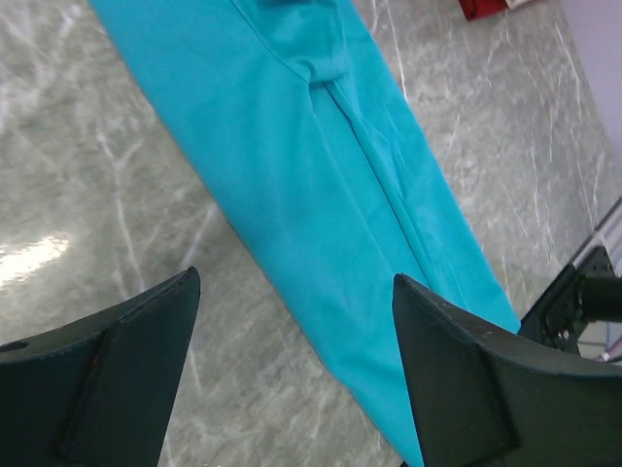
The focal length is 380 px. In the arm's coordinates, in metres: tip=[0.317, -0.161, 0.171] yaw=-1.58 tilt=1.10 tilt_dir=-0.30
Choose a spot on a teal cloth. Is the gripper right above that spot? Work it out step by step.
Teal cloth: pixel (277, 96)
Where the gripper would land: (200, 285)
Error right in the image ≈ 0.049 m
Error up in the image ≈ 0.153 m
Image right, in the arm's axes = (cos(yaw), sin(yaw)) = (cos(-1.58), sin(-1.58)) = (-0.009, -1.000)
Image up, in the arm's axes = (-sin(yaw), cos(yaw)) = (1.000, -0.009)
Move = error right × image right + error up × image up = 0.049 × (-0.009, -1.000) + 0.153 × (1.000, -0.009) = (0.153, -0.050) m
Goal = tip + move = (0.317, -0.161) + (0.153, -0.050) = (0.470, -0.211) m
Length of the move = √(0.153² + (-0.050)²) = 0.161 m
Lined up (within 0.02 m)? 0.161 ≥ 0.02, so no
